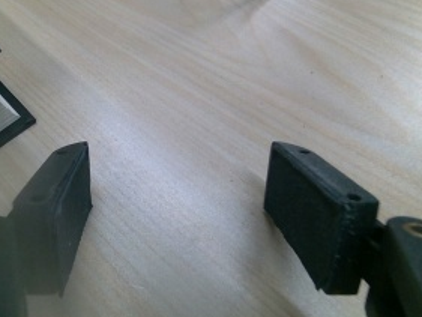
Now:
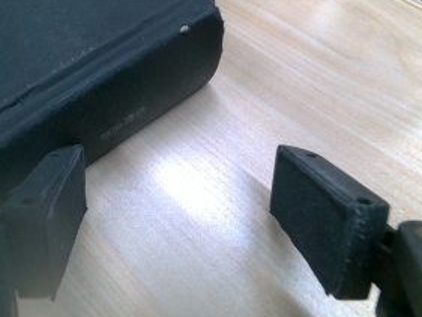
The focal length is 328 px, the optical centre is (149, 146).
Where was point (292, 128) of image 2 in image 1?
[72, 47]
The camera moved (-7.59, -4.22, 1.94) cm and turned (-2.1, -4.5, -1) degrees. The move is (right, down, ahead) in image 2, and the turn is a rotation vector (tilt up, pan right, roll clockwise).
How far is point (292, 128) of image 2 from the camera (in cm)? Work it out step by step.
Match in image 1: (72, 47)
Lens distortion: small
Corrected for the turn = (72, 47) rotated by (2.1, 4.5, 1) degrees = (100, 34)
Shift in x = 100 − 292 = -192 px
Pixels from centre = 100 − 149 = -49 px
Depth = (focal length × move right − pixels from centre × move ahead) / shift = (328 × (-7.59) − (-49) × 1.94) / (-192) = (-2489.52 − (-95.06)) / (-192) = -2394.46 / (-192) = 12.5 cm
